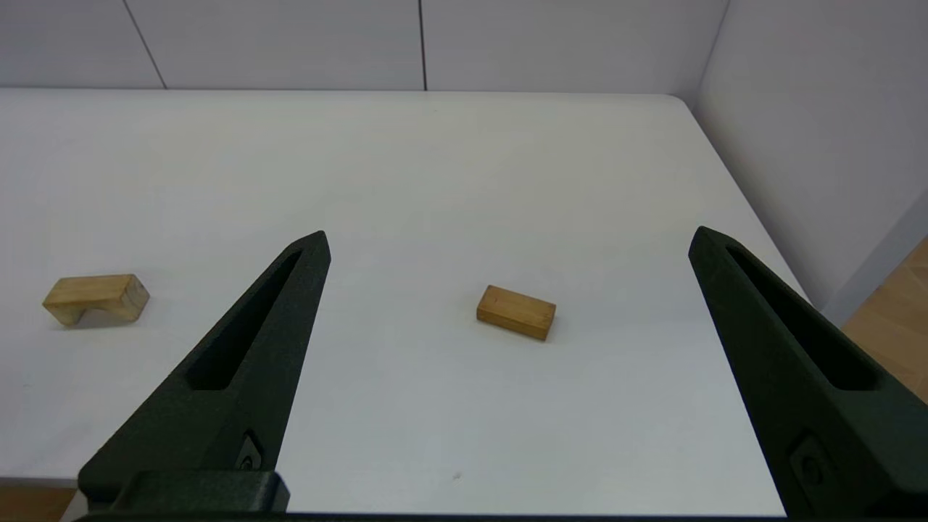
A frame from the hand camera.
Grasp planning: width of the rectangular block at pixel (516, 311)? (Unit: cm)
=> Approx. 3.0 cm.
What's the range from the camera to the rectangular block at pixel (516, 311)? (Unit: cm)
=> Approx. 35.5 cm.
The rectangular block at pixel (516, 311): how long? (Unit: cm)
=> Approx. 5.7 cm.
